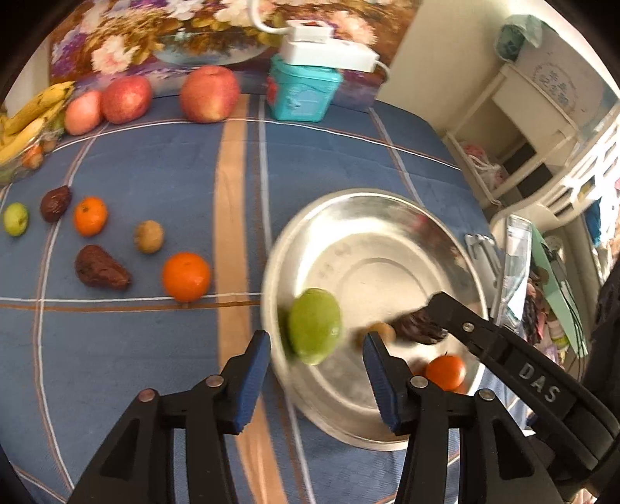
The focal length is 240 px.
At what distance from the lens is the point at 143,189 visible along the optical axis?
6.91 inches

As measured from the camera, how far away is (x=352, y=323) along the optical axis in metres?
0.197

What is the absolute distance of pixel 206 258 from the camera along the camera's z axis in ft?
0.581

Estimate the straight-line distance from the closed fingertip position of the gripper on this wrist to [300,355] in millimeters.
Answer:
36

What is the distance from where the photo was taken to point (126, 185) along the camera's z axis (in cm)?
17.0

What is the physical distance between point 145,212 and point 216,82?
165 mm

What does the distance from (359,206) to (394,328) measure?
118mm

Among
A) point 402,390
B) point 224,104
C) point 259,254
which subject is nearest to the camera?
point 402,390

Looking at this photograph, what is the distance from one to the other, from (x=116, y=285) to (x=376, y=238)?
241 mm

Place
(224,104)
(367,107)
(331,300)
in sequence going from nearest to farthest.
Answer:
1. (331,300)
2. (224,104)
3. (367,107)

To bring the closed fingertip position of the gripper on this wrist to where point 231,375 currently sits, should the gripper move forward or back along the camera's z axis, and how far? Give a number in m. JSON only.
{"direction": "back", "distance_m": 0.050}

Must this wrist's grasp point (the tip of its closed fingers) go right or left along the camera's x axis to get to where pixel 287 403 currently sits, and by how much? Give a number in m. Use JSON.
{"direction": "left", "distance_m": 0.019}

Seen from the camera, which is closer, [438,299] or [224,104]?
[438,299]

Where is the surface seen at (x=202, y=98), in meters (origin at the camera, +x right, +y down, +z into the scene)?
(-0.124, -0.194, 0.192)

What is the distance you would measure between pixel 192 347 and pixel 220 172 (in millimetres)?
160

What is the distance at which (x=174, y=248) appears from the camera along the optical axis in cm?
17.1

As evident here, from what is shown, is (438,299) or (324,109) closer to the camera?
(438,299)

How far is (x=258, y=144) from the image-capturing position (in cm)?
23.2

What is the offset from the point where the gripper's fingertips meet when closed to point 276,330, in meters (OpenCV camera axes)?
(-0.023, 0.002, 0.016)

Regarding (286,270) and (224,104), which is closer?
(286,270)

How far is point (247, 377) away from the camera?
0.080 m

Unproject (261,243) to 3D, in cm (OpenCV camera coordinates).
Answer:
(-4.3, -2.4, 19.5)

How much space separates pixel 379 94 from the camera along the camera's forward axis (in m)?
0.379

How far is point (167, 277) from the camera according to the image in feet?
0.465

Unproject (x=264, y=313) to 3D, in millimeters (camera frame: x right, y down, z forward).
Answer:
(-31, 26, 148)

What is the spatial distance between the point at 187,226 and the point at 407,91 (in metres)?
0.499

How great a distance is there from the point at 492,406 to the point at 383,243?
19.8 centimetres
